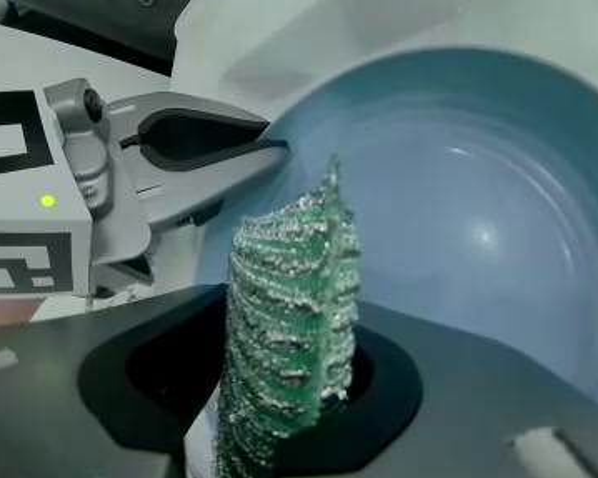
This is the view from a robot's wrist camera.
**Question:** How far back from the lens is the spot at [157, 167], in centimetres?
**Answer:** 11.0 cm

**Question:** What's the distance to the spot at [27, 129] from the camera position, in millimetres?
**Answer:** 53 mm

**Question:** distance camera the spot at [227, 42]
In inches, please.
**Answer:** 6.5 in

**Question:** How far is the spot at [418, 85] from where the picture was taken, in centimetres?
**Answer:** 10.8 cm

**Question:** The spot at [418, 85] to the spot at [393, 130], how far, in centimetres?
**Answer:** 2.7 cm

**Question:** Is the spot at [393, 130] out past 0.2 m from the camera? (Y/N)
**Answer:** N

